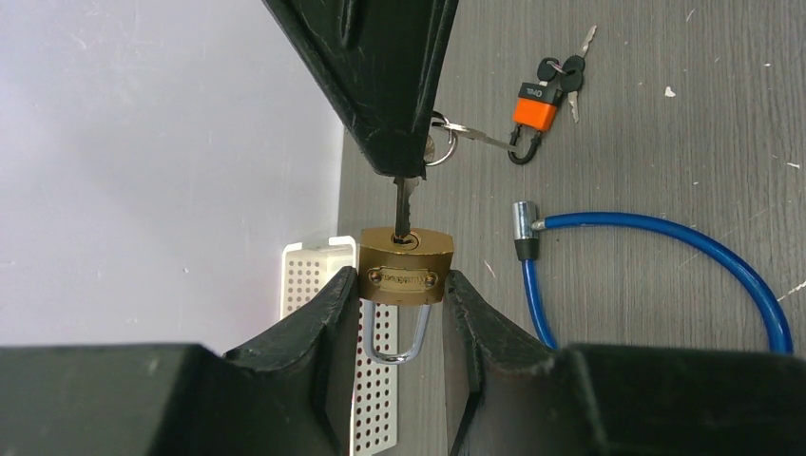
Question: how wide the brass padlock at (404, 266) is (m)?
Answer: 0.03

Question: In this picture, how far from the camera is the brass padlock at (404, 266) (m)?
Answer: 0.13

